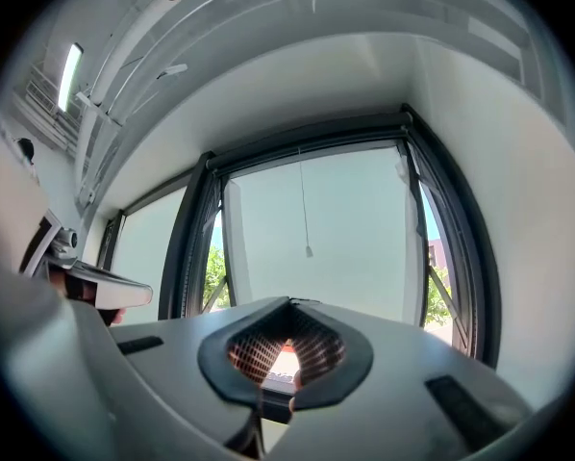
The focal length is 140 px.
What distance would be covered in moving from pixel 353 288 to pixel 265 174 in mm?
592

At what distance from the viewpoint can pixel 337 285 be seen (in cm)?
51.8

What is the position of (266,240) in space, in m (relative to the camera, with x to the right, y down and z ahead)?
(-0.088, 0.041, 0.611)

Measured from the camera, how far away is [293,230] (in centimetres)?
57.5

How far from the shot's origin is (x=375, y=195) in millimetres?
478

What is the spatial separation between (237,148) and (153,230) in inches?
37.28

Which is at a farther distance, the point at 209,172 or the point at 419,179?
the point at 209,172

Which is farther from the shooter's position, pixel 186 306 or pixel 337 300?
pixel 337 300

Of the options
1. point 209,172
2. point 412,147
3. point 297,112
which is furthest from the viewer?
point 209,172

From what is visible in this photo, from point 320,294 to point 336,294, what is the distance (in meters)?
0.06

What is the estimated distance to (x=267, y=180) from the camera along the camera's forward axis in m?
0.62

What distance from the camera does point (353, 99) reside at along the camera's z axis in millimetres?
389

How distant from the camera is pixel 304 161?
0.57 m

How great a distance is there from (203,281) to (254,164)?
1.704ft

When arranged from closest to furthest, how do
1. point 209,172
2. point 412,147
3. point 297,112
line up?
point 412,147, point 297,112, point 209,172

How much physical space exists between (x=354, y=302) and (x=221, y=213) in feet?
2.24

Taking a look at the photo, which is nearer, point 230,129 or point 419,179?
point 419,179

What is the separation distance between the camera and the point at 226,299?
0.63m

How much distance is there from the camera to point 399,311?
0.43m

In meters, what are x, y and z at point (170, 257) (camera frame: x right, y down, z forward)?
(-0.429, 0.103, 0.449)

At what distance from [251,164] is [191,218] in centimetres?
32.3

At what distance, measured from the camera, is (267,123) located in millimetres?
508

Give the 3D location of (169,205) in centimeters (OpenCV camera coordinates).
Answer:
(-79.5, -16.1, 81.7)
